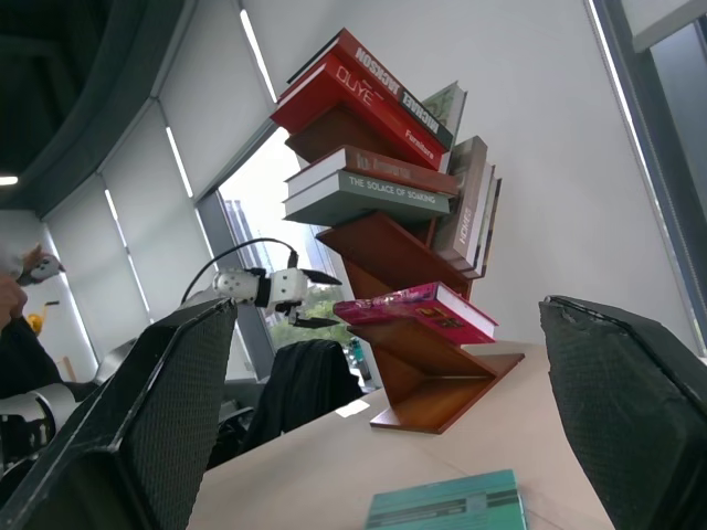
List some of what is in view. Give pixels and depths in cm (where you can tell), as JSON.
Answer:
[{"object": "wooden bookshelf", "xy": [426, 387]}, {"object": "book", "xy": [417, 305], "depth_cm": 62.3}]

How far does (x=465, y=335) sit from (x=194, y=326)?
61.7cm

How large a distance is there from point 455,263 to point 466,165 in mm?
162

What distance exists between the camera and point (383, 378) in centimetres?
81.8

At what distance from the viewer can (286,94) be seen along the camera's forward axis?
2.115ft

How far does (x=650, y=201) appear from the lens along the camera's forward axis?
823 mm

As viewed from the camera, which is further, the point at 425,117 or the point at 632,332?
the point at 425,117

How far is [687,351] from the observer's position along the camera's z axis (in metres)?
0.07

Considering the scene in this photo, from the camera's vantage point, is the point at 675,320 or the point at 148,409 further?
the point at 675,320

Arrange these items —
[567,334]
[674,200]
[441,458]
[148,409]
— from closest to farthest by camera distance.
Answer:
[148,409] < [567,334] < [441,458] < [674,200]

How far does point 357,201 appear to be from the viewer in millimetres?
575

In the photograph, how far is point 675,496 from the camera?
61 millimetres

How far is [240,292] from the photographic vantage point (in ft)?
2.15

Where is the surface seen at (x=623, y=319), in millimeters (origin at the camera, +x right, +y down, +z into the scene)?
(49, 10, 76)

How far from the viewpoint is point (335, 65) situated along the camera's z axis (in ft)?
1.88

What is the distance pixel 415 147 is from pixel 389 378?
0.43 meters

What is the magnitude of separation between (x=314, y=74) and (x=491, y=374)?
55.4 cm

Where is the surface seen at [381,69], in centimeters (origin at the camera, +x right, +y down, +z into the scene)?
(4.9, -27.5, 61.0)
